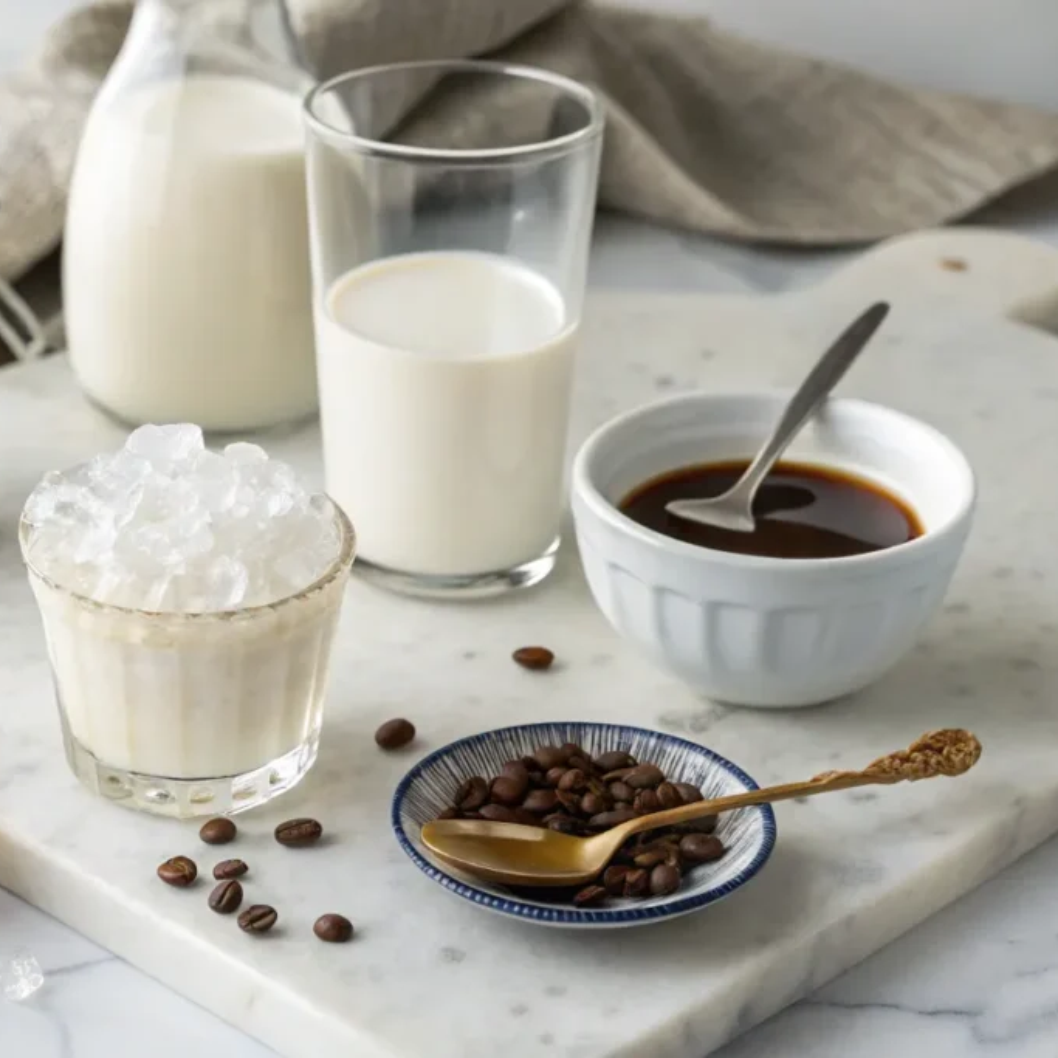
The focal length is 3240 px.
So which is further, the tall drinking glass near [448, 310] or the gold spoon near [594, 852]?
The tall drinking glass
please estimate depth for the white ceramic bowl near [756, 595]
80.5 cm
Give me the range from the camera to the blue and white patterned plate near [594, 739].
80.8 cm
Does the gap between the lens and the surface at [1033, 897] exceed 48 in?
Nope
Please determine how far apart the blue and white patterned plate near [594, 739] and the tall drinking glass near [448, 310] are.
13.5 cm
